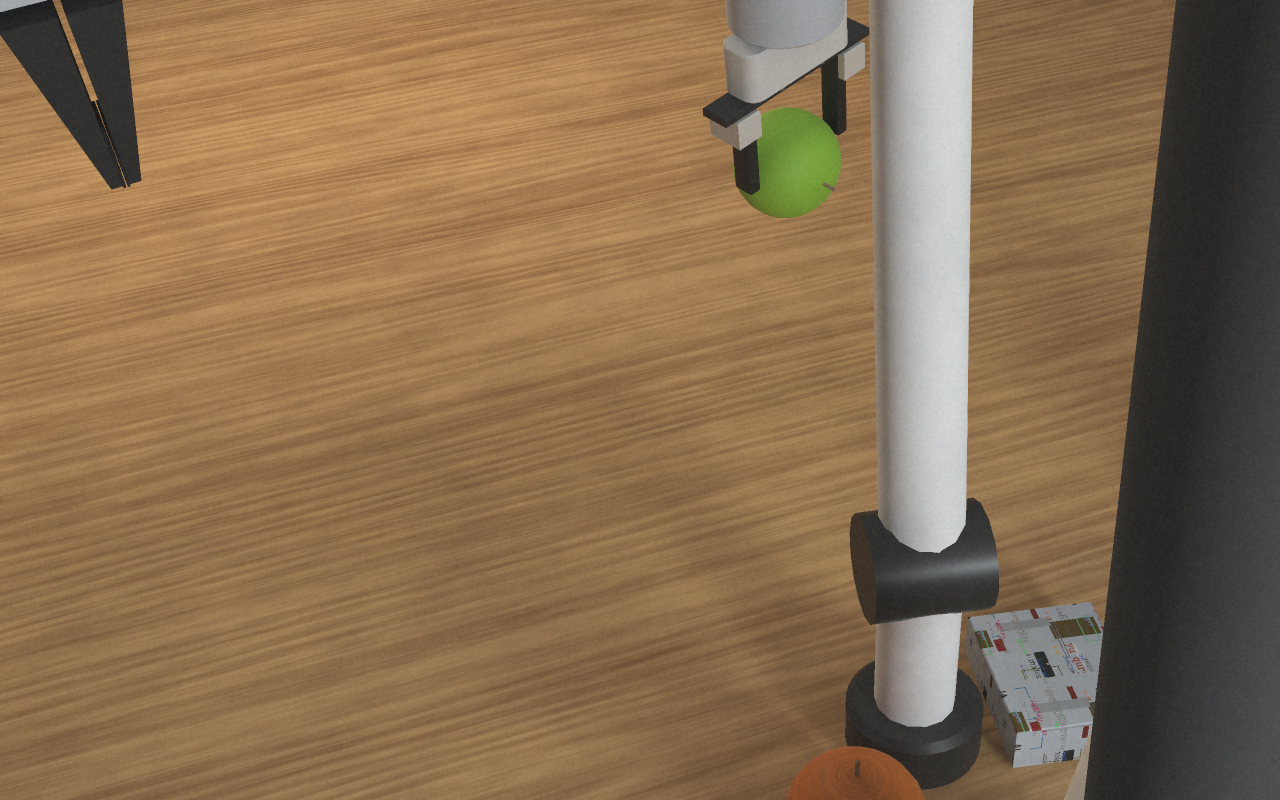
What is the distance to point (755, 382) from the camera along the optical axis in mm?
1066

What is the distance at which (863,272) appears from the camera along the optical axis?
3.888 feet

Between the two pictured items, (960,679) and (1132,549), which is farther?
(960,679)

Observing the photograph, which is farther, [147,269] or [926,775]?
[147,269]

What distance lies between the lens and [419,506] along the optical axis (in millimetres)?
973

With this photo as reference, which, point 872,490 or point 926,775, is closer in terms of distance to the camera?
point 926,775

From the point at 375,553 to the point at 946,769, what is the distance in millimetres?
397

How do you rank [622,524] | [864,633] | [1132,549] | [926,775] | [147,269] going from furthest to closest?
[147,269] → [622,524] → [864,633] → [926,775] → [1132,549]

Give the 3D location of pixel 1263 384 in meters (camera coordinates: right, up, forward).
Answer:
(0.146, 0.004, 0.334)

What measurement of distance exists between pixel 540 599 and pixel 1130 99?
87.6cm

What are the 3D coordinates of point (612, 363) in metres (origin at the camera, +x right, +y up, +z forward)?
(-0.021, 0.028, 1.100)

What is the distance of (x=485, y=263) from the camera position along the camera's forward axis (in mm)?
1243

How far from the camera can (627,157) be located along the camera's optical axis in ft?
4.579

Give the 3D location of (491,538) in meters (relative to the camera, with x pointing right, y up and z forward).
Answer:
(-0.098, -0.091, 0.940)

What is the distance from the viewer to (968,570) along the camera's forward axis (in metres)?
0.675

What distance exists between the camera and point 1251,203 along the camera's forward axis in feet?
1.025

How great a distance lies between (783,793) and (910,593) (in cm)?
14.9

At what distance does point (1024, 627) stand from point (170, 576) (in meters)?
0.539

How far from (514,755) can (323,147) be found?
2.807ft

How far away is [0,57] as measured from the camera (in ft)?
5.742

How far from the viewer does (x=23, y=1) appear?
0.477 m

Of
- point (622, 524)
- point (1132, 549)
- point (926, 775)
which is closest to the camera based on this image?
point (1132, 549)

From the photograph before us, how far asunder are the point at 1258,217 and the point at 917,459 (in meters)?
0.347
